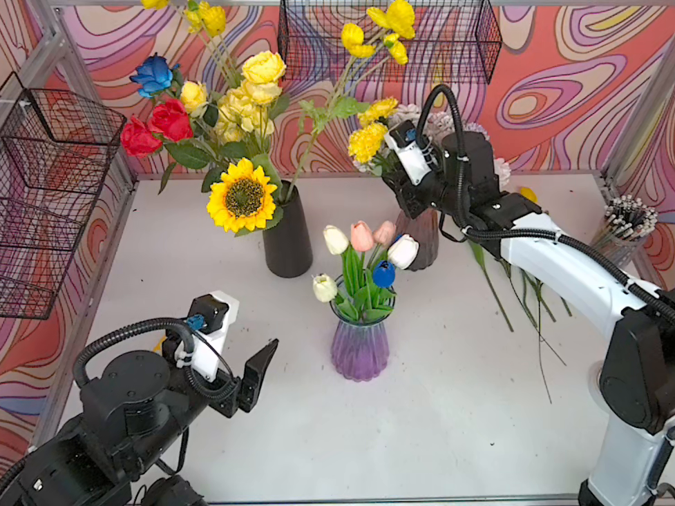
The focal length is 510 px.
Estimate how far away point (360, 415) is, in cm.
86.7
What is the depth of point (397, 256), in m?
0.71
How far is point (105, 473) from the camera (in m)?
0.46
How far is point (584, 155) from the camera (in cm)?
124.3
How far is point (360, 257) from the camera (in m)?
0.76
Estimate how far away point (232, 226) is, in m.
0.66
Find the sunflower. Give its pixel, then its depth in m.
(240, 201), 0.667 m
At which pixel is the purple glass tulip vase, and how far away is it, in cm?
(358, 354), 96.5 cm
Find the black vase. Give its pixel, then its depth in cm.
(284, 255), 103.2 cm
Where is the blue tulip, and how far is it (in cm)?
(385, 272), 67.8 cm
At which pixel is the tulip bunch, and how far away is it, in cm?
(369, 258), 77.9 cm
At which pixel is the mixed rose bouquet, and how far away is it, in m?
(186, 128), 0.695 m
